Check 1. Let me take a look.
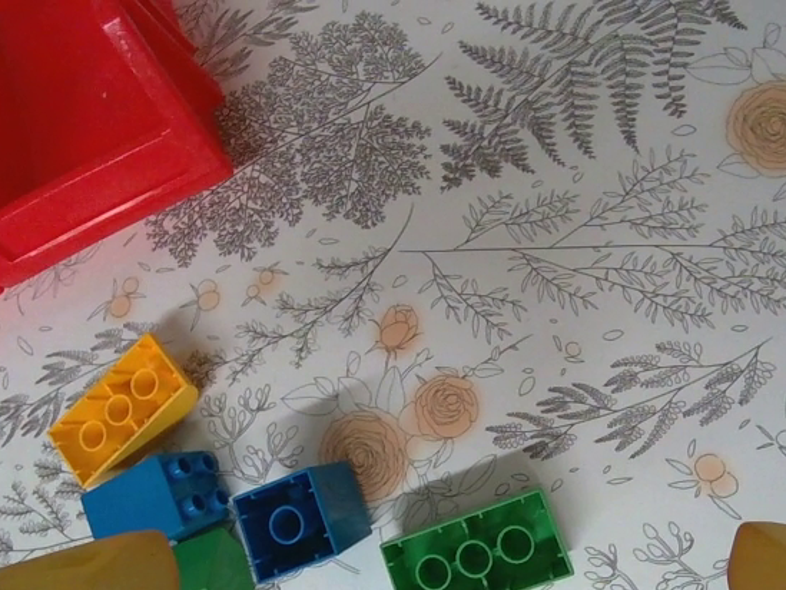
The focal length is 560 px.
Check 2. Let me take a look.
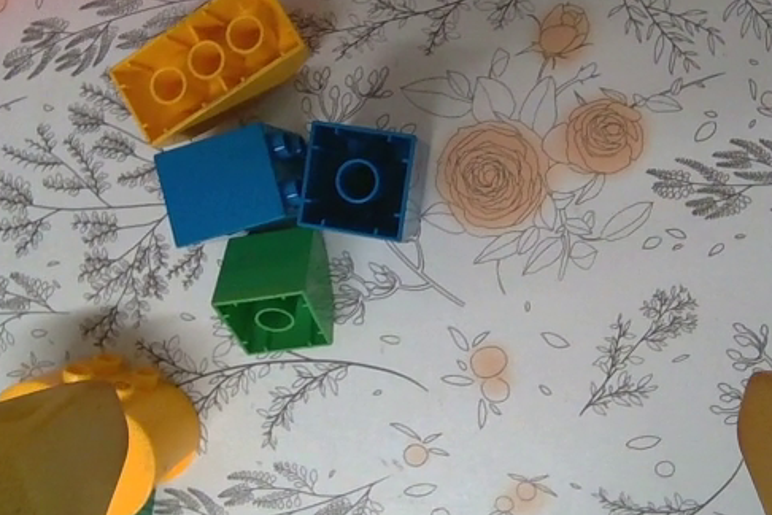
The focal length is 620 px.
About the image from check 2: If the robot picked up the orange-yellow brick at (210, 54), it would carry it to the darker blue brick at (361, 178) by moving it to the right in the frame.
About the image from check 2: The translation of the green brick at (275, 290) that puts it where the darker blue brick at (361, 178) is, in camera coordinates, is 0.03 metres right, 0.04 metres up and 0.01 metres back.
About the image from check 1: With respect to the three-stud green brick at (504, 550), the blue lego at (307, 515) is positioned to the left in the frame.
